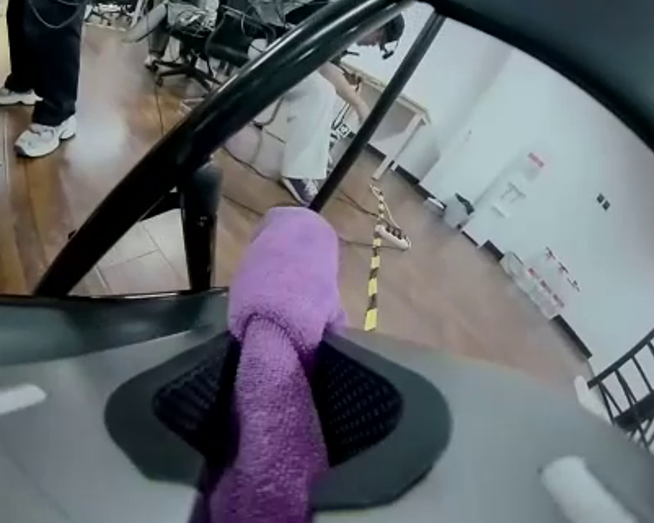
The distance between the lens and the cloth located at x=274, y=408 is 0.082 metres.
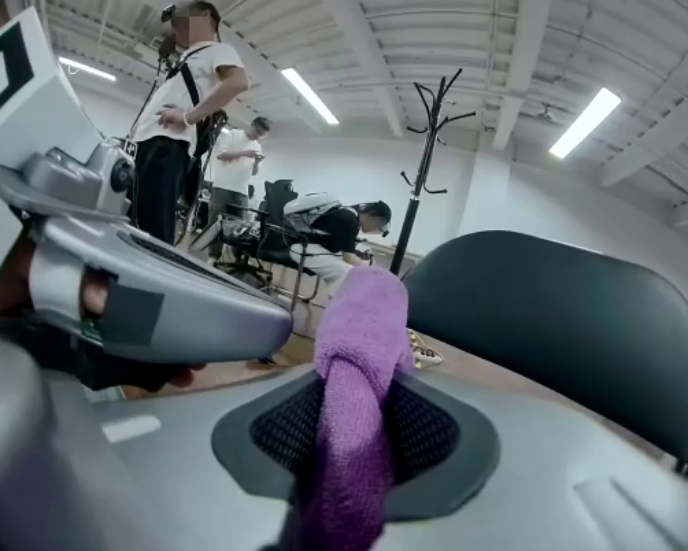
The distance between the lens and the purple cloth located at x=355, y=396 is 0.083 metres.
